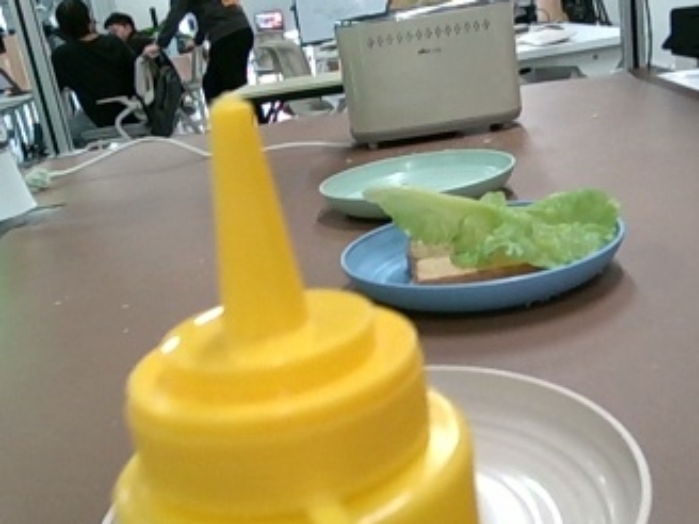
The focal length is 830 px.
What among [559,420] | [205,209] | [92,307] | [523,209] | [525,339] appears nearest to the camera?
[559,420]

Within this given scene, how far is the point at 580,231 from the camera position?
0.539 m

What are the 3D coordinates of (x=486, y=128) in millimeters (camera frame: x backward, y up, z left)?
(-1191, 191, -199)

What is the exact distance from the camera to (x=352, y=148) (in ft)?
4.009

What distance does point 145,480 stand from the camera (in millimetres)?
117

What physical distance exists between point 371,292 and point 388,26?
69.1 centimetres

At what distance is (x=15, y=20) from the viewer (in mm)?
1733

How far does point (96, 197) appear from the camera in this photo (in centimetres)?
115.6

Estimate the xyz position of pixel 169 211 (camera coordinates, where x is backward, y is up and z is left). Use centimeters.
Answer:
(-97.9, 5.8, 21.0)

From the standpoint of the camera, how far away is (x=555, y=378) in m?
0.415

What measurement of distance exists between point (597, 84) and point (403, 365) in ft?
4.860

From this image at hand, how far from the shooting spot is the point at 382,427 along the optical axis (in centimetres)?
10.9

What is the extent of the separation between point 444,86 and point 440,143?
8.1 centimetres

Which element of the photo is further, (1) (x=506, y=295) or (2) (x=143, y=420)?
(1) (x=506, y=295)

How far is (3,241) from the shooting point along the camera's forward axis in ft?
3.176

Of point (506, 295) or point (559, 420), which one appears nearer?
point (559, 420)

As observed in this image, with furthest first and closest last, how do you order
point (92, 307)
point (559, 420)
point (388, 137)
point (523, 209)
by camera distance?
1. point (388, 137)
2. point (92, 307)
3. point (523, 209)
4. point (559, 420)

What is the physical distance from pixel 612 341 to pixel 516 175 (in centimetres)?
45.5

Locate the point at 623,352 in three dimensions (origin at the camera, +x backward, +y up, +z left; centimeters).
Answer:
(-42.8, -4.8, -14.5)

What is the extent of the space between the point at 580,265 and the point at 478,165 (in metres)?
0.393

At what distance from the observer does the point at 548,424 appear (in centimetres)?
33.9

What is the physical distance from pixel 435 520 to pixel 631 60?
1.648 metres

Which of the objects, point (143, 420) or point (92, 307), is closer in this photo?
point (143, 420)
